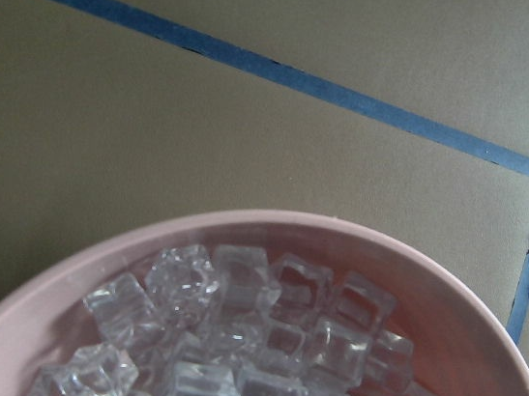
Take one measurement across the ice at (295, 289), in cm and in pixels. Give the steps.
True size ≈ 2.5 cm
Opposite edges: (283, 321), (306, 262)
Size in the image = √((306 - 283)² + (321 - 262)²) = 63 px
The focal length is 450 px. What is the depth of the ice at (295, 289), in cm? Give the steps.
Depth = focal length · true size / size in the image = 450 · 2.5 / 63 = 17.9 cm
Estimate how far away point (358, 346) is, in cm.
17.7
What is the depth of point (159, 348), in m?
0.165
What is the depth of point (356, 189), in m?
0.232
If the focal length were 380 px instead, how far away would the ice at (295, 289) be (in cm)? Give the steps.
Depth = focal length · true size / size in the image = 380 · 2.5 / 63 = 15.1 cm
